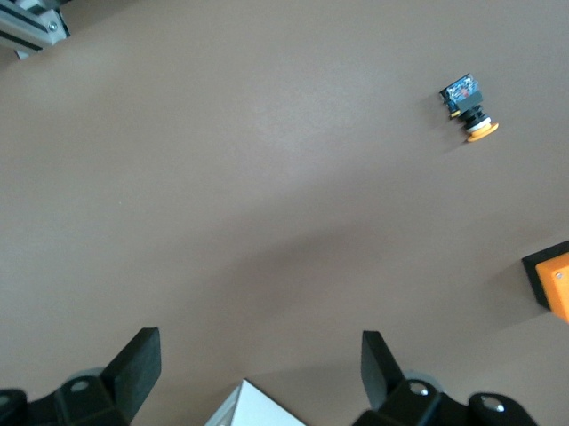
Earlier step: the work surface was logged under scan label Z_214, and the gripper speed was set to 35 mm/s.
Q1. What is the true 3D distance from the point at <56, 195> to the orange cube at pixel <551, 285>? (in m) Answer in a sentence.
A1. It comes to 0.701 meters.

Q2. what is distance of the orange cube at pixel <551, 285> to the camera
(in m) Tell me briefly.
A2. Approximately 0.441 meters.

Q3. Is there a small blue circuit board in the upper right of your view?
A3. Yes, there is a small blue circuit board in the upper right.

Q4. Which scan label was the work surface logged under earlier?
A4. The work surface was logged under scan label Z_214.

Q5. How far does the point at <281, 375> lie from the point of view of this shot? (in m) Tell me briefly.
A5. 0.538 meters, roughly.

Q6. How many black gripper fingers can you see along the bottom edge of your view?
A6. I can see two black gripper fingers.

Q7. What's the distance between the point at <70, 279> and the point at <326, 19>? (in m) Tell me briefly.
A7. Approximately 0.534 meters.

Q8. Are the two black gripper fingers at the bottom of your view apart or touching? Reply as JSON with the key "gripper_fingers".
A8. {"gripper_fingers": "apart"}

